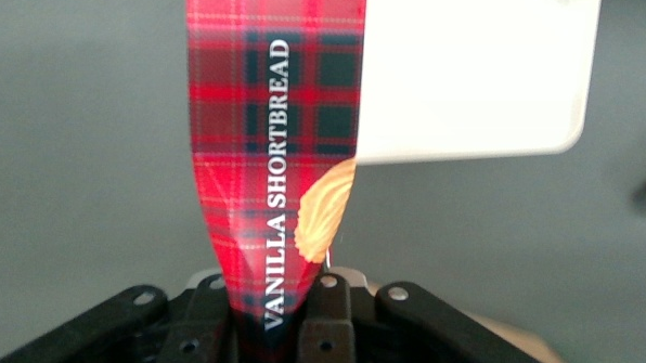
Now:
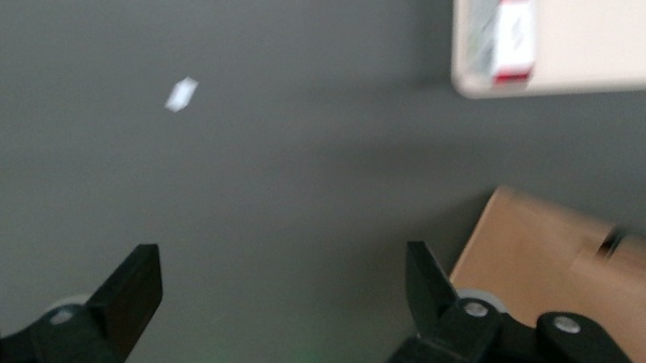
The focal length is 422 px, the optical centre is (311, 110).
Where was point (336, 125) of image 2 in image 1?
[123, 203]
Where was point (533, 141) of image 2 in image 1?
[366, 220]
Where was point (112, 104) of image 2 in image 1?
out of view
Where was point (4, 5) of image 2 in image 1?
out of view
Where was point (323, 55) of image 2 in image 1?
[101, 118]
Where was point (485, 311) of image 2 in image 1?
on the gripper
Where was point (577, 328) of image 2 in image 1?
on the gripper
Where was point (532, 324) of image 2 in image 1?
on the gripper
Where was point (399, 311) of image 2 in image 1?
out of view
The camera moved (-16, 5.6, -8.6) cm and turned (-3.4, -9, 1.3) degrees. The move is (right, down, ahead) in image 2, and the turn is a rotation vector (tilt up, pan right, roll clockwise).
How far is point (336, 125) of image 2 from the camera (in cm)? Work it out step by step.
Match in image 1: (123, 203)
Lens distortion: small
Corrected for the turn = (123, 203) rotated by (3.4, 9, -1.3) degrees = (201, 176)
Disparity in x = 201 - 336 = -135 px
Pixels from centre = 201 - 311 = -110 px
Depth = (focal length * move right - pixels from centre * move ahead) / disparity = (422 * (-16) - (-110) * (-8.6)) / (-135) = (-6752 - 946) / (-135) = -7698 / (-135) = 57.0 cm
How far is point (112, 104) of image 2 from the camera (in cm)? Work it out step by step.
Match in image 1: out of view, so can't triangulate
Estimated depth ~ 55.1 cm
